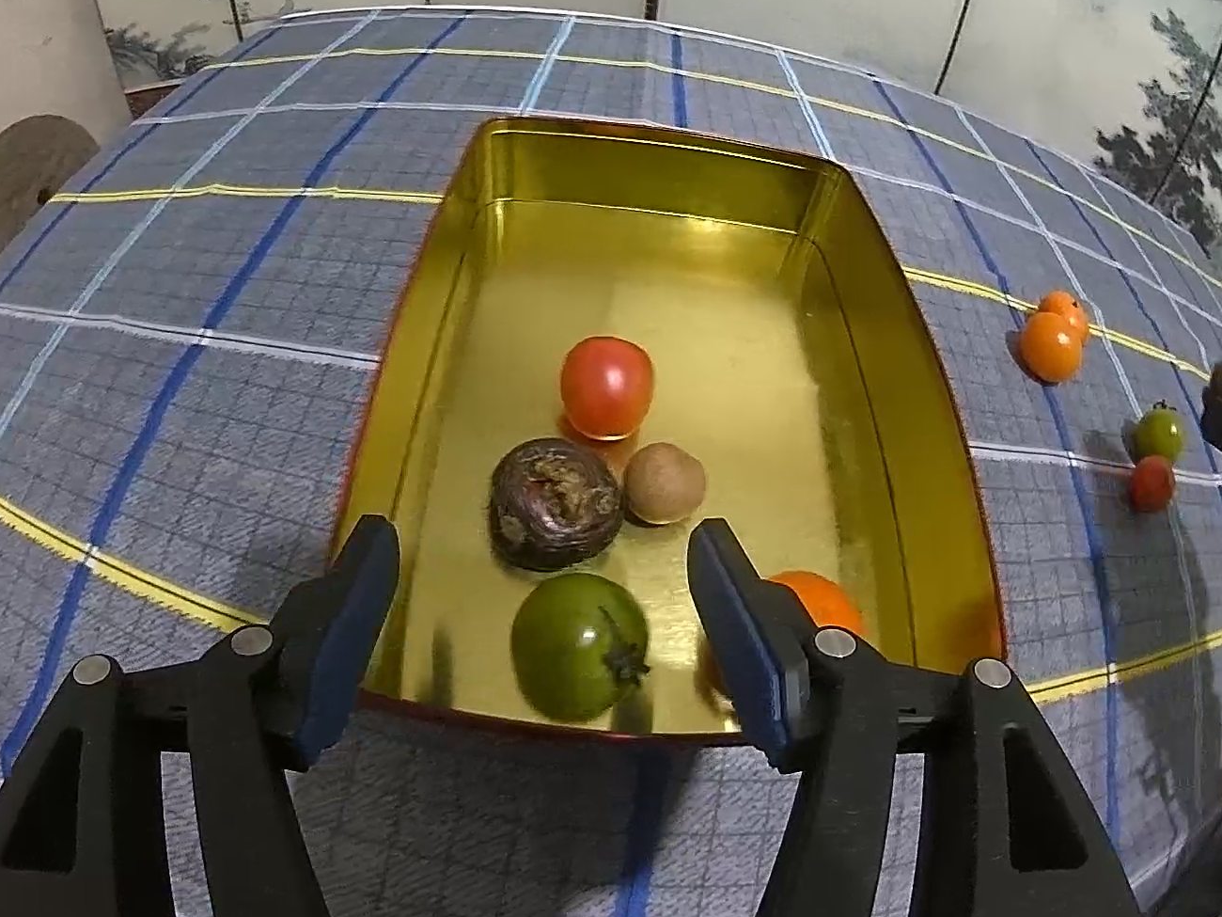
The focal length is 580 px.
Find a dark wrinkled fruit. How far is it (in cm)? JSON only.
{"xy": [555, 506], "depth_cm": 15.6}
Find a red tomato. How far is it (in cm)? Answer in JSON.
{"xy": [606, 388], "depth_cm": 18.0}
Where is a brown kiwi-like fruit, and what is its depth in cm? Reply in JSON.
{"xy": [665, 482], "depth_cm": 16.5}
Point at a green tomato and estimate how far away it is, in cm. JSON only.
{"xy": [581, 647], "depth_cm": 12.2}
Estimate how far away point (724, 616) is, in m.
0.090
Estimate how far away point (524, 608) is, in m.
0.137
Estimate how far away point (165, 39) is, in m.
1.064
